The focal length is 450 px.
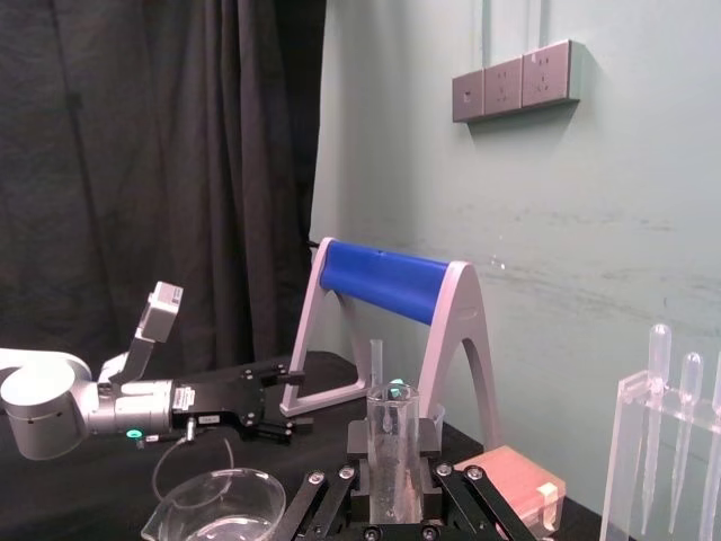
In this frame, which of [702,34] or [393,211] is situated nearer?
[702,34]

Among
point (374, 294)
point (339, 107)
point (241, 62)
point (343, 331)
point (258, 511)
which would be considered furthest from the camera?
point (343, 331)

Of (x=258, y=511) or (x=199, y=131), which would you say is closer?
(x=258, y=511)

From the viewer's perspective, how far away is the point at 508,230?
0.87 meters

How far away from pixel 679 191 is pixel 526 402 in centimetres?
46.7

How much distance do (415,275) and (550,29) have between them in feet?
1.78

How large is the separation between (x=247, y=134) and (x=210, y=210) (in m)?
0.25

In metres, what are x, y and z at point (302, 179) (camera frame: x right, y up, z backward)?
(-0.180, 0.282, -1.279)

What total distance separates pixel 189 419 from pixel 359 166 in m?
0.97

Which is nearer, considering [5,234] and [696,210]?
[696,210]

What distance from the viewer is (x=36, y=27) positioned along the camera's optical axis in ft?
3.38

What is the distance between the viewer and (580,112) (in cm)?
71.8

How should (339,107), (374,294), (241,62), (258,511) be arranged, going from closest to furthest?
(258,511) < (374,294) < (241,62) < (339,107)

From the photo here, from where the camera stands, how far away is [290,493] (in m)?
0.52

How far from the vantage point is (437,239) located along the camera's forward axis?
104.4cm

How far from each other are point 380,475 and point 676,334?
2.150 ft

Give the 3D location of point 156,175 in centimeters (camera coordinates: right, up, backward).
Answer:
(-55.4, 27.2, -117.0)

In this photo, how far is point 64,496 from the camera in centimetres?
51.1

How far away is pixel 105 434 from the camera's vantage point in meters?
0.45

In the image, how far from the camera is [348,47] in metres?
1.28

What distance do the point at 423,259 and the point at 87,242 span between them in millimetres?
1012

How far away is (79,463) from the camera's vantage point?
0.57 metres

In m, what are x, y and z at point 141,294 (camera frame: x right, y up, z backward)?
(-0.610, -0.047, -1.206)
